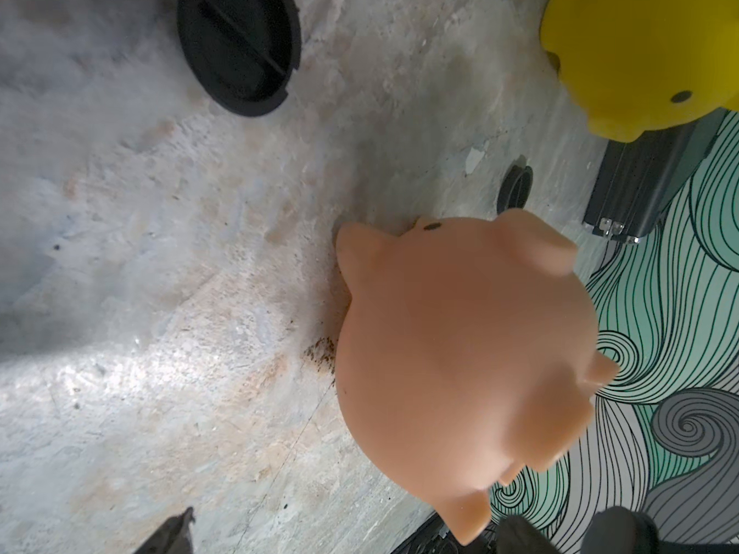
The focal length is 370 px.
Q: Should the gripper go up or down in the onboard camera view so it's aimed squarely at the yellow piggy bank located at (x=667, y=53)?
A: up
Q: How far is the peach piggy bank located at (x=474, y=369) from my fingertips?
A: around 6.2 centimeters
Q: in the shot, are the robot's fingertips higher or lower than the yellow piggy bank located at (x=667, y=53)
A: lower
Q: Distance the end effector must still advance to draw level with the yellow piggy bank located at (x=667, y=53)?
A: around 14.6 centimeters
